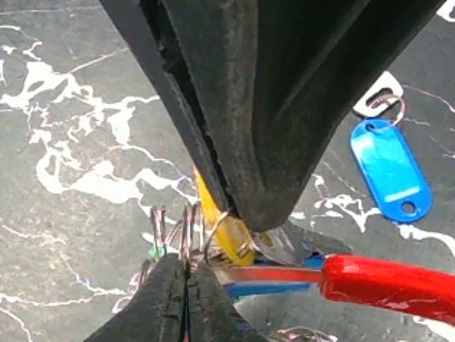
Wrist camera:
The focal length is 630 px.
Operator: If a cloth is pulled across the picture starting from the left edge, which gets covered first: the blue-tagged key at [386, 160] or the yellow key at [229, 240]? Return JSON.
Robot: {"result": "the yellow key"}
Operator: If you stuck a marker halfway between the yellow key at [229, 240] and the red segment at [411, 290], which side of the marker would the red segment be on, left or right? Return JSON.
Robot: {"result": "right"}
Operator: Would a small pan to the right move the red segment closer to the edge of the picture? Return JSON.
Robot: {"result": "no"}
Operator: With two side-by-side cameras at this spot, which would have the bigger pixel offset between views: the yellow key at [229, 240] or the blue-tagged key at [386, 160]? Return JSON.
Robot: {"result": "the yellow key"}
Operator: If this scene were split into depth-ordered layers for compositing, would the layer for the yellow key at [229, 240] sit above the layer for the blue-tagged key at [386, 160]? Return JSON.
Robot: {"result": "yes"}
